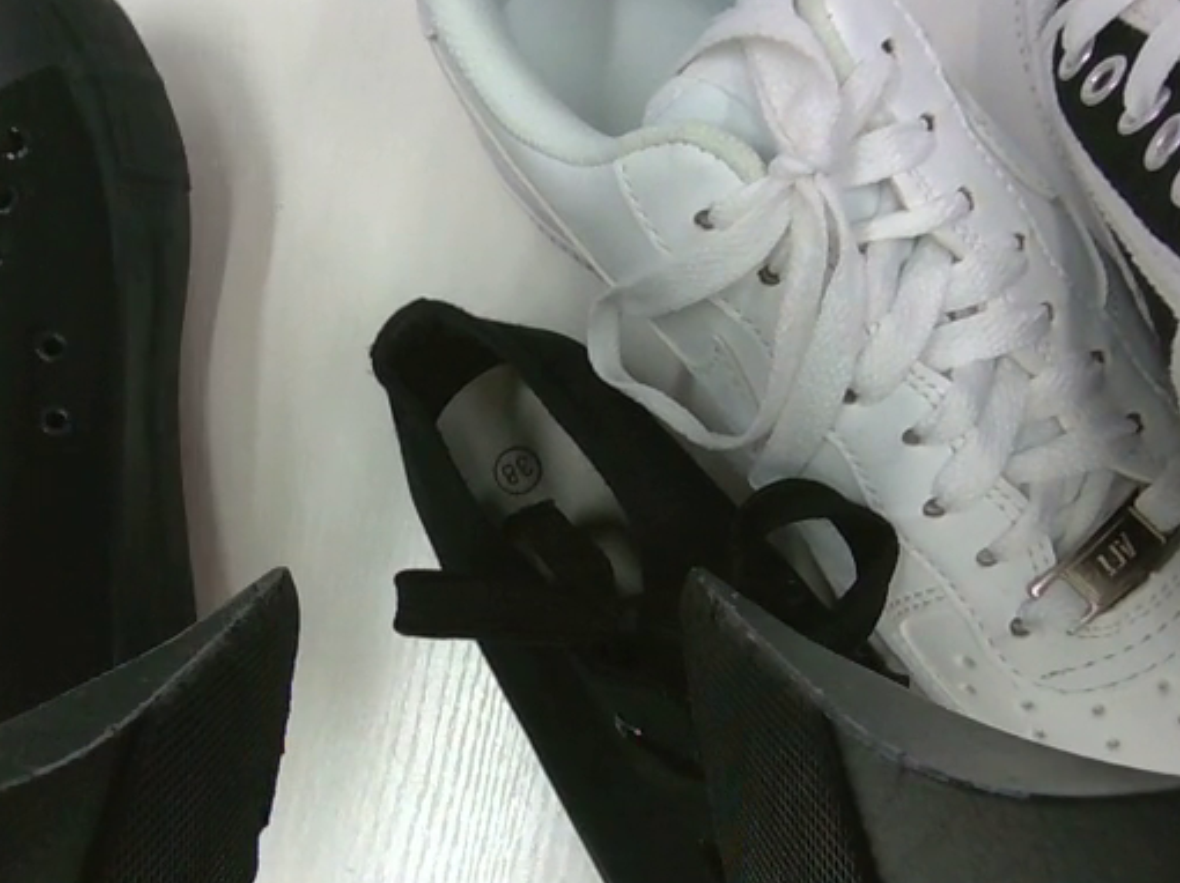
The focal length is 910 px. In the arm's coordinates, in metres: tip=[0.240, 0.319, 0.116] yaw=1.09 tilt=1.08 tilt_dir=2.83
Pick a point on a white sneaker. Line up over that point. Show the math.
White sneaker: pixel (801, 262)
Where the gripper would land: (540, 605)
Offset right in the picture ~ 0.053 m
Offset up in the picture ~ 0.051 m
Picture right, in the arm's axes = (cos(yaw), sin(yaw)) = (cos(1.09), sin(1.09)) = (0.462, 0.887)
Picture up, in the arm's axes = (-sin(yaw), cos(yaw)) = (-0.887, 0.462)
Move = offset right * picture right + offset up * picture up = 0.053 * (0.462, 0.887) + 0.051 * (-0.887, 0.462) = (-0.021, 0.071) m
New position = tip + move = (0.240, 0.319) + (-0.021, 0.071) = (0.219, 0.390) m
Length of the move = sqrt((-0.021)**2 + 0.071**2) = 0.074 m
Already lined up (within 0.02 m)? 0.074 >= 0.02, so no
